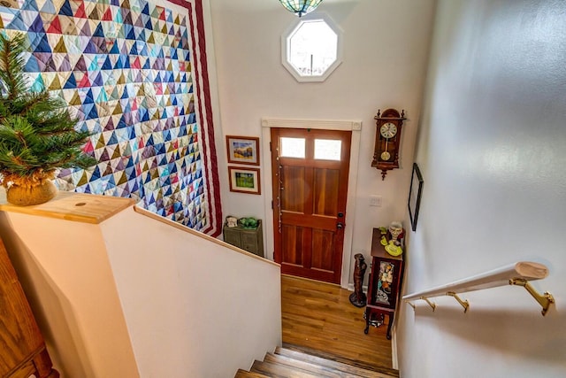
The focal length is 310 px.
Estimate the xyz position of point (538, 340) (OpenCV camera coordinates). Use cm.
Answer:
(61, 36, 74)

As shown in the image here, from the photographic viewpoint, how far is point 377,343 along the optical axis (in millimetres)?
3467

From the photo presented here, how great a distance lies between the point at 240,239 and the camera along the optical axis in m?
4.21

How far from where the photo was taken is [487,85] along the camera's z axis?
127 centimetres

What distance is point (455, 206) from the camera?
1593 millimetres

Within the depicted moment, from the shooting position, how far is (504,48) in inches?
44.0

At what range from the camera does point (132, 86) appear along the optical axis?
2568 millimetres

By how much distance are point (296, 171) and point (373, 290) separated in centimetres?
162

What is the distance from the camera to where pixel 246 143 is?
3898 millimetres

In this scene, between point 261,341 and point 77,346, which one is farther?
point 261,341

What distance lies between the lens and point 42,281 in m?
1.03

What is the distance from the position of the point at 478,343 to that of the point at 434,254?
904 mm

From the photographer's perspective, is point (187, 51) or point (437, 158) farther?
point (187, 51)

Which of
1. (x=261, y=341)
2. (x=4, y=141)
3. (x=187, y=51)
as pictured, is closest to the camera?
(x=4, y=141)

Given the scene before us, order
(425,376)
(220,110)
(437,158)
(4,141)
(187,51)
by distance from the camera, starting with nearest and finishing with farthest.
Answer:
(4,141)
(425,376)
(437,158)
(187,51)
(220,110)

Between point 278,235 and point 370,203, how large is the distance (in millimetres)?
1339

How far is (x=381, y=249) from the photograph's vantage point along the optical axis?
3.30 metres

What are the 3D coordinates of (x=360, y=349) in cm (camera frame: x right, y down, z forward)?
(84, 174, 340)

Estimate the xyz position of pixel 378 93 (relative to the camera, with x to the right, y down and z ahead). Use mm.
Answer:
(989, -993, 3244)

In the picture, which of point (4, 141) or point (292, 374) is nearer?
point (4, 141)

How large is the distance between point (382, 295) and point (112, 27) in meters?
3.52

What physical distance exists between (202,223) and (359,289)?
2126 millimetres

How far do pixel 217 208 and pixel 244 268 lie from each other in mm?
2235
